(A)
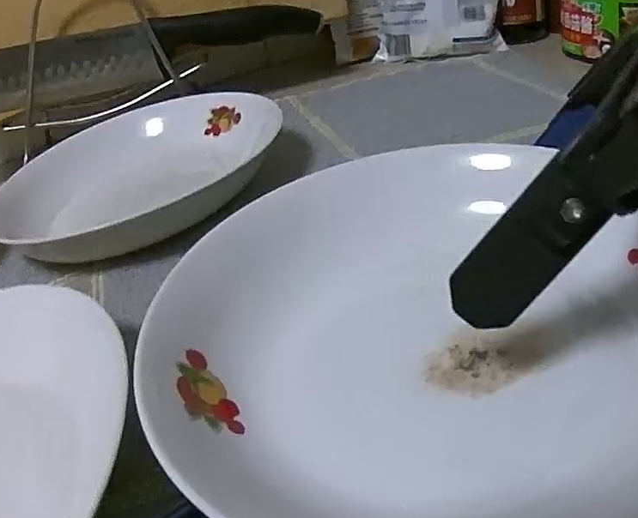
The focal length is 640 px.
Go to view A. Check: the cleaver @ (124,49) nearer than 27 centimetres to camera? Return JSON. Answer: {"estimate": false}
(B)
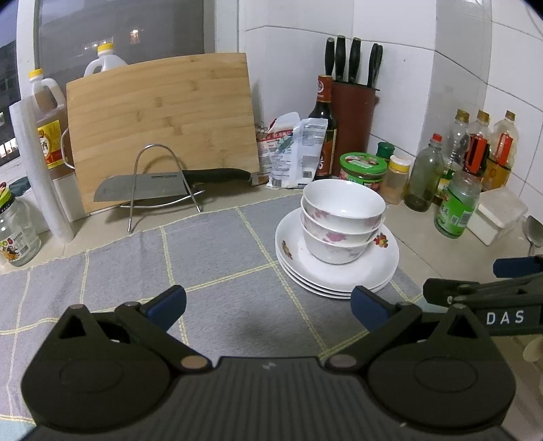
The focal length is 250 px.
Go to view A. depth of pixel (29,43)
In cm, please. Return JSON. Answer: {"estimate_cm": 41.5}
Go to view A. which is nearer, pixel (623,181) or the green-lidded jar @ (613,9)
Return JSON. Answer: {"estimate": "pixel (623,181)"}
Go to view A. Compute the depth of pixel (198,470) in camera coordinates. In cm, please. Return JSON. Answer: {"estimate_cm": 13.4}
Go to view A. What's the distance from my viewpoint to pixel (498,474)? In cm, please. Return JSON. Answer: {"estimate_cm": 14.6}
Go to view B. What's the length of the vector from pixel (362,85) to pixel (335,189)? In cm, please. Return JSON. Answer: {"estimate_cm": 31.8}
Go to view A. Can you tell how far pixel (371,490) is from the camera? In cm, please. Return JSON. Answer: {"estimate_cm": 15.0}
